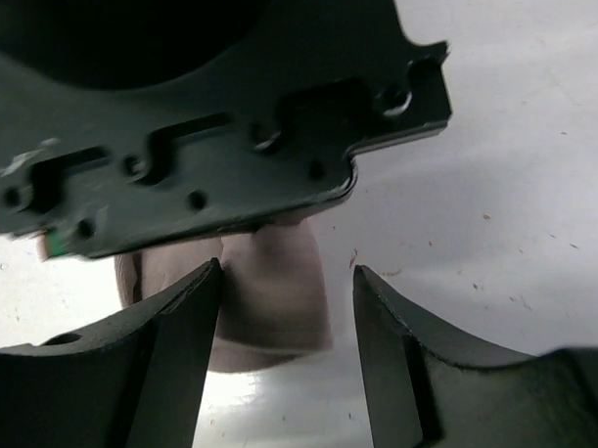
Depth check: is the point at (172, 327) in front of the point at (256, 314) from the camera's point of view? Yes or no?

Yes.

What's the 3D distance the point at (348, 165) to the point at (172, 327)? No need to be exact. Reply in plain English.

The vector from the point at (348, 165) to the point at (172, 327) has a length of 0.06 m.

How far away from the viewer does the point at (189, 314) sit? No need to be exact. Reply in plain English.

The camera sees the point at (189, 314) at a depth of 0.11 m.

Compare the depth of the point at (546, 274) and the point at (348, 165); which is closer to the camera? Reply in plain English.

Between the point at (546, 274) and the point at (348, 165), the one more in the foreground is the point at (348, 165).

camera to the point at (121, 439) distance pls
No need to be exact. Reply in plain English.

From the viewpoint of this photo, the point at (121, 439) is 0.07 m away.

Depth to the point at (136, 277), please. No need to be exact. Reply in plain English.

From the viewpoint of this photo, the point at (136, 277) is 0.17 m away.

